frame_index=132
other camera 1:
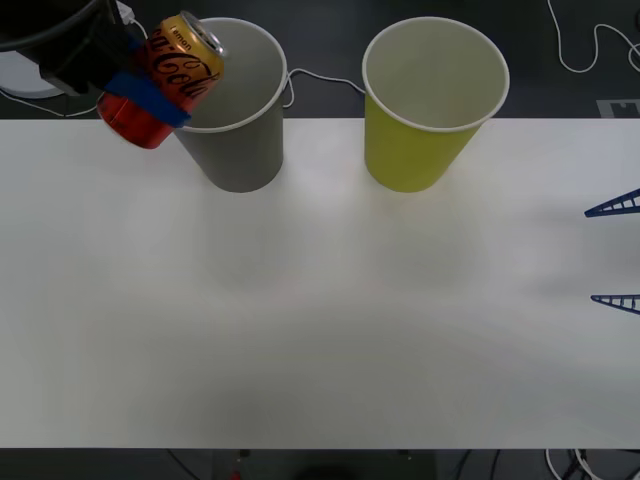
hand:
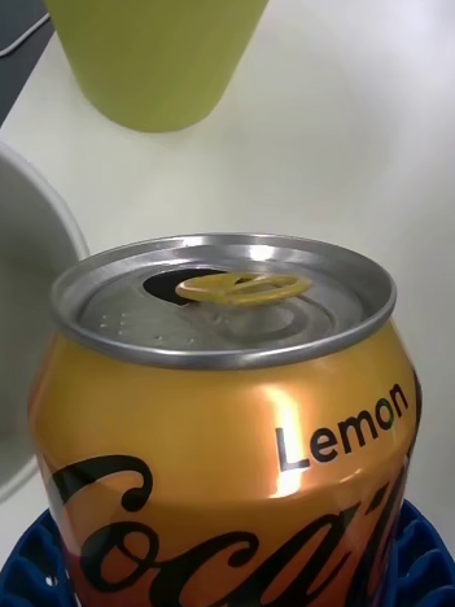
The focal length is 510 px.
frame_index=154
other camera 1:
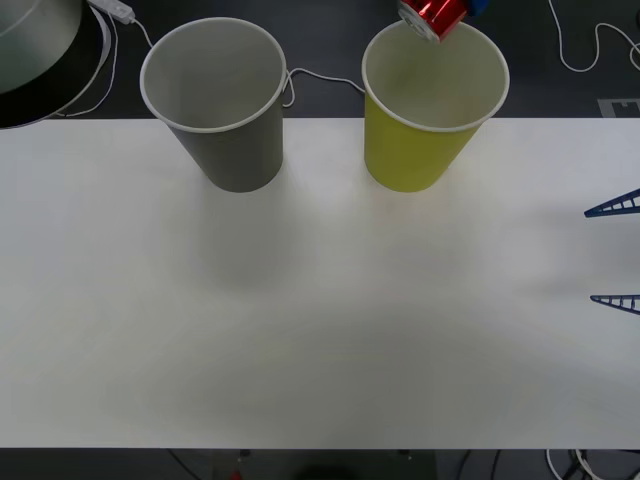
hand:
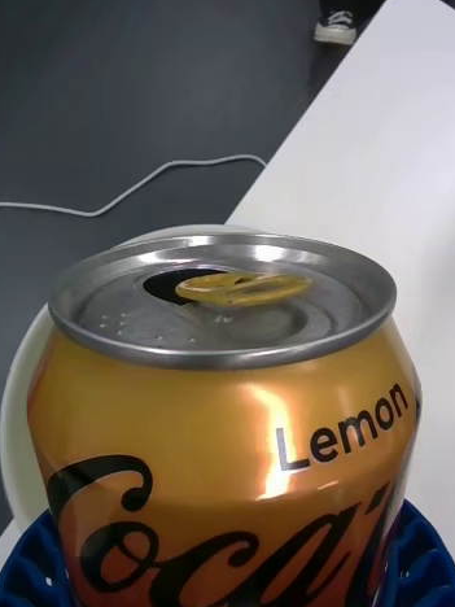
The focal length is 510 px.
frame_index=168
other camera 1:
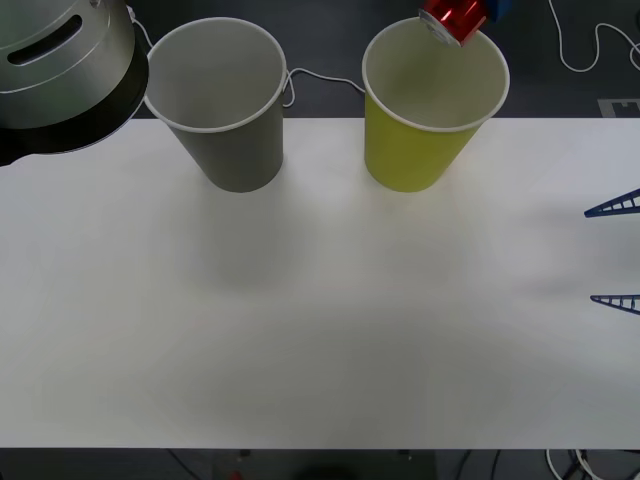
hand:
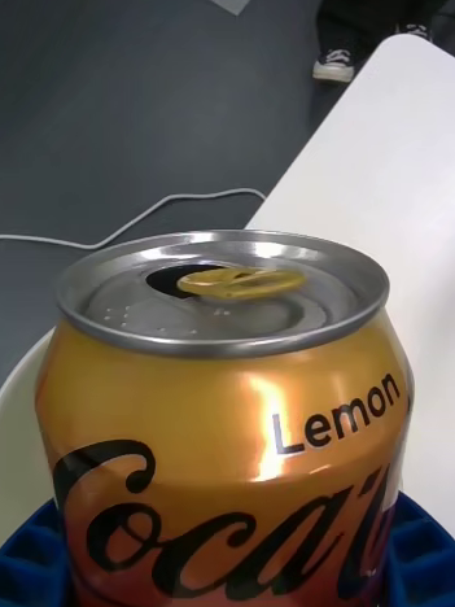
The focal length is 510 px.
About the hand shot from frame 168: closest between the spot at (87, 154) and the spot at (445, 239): spot at (445, 239)
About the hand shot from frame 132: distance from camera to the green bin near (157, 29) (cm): 33.1
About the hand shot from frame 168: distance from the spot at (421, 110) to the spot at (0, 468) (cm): 59.0
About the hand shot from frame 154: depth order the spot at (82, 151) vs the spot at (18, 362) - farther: spot at (82, 151)
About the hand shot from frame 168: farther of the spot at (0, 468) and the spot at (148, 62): spot at (148, 62)
